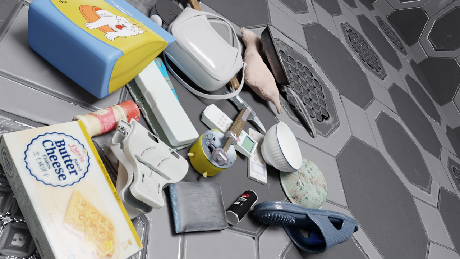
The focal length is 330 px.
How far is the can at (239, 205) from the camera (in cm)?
64.2
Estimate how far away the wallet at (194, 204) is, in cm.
58.3
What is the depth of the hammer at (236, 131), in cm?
68.2
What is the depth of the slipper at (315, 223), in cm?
68.7
